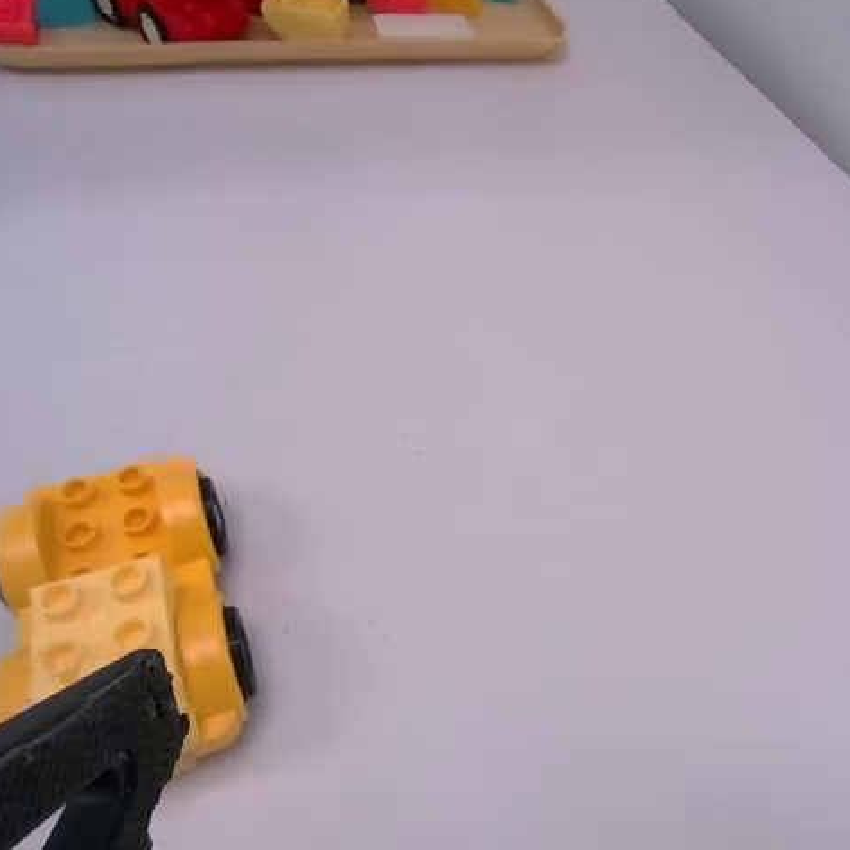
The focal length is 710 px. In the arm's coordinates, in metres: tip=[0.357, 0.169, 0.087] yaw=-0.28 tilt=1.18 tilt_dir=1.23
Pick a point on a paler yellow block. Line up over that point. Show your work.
Paler yellow block: at (105, 631)
Spot straight below the gripper: below the image
Offset right in the image ≈ -0.094 m
Offset up in the image ≈ 0.042 m
Image right, in the arm's axes = (cos(yaw), sin(yaw)) = (cos(-0.28), sin(-0.28)) = (0.961, -0.276)
Image up, in the arm's axes = (-sin(yaw), cos(yaw)) = (0.276, 0.961)
Move = offset right × image right + offset up × image up = -0.094 × (0.961, -0.276) + 0.042 × (0.276, 0.961) = (-0.079, 0.066) m
Goal = tip + move = (0.357, 0.169) + (-0.079, 0.066) = (0.278, 0.235) m
Length of the move = √((-0.079)² + 0.066²) = 0.103 m
Lined up before moving (within 0.02 m)? 0.103 ≥ 0.02, so no
